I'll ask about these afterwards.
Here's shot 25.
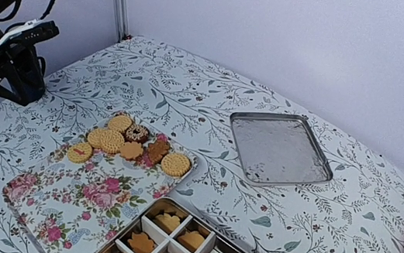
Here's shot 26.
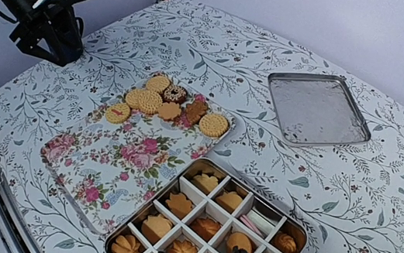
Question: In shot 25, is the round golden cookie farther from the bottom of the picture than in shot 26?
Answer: no

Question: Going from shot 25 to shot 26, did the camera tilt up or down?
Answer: down

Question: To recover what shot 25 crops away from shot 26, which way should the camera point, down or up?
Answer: down

